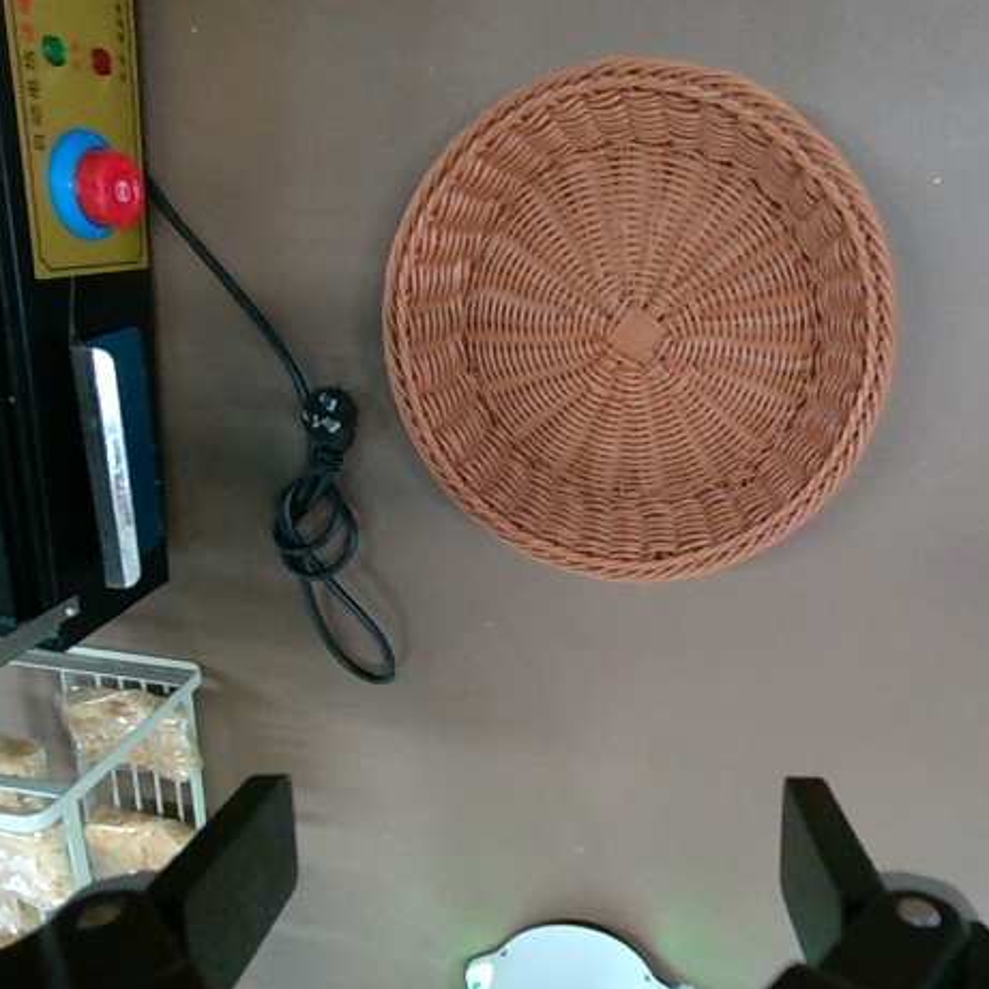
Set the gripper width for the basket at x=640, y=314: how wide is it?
I'd say 11.3 inches.

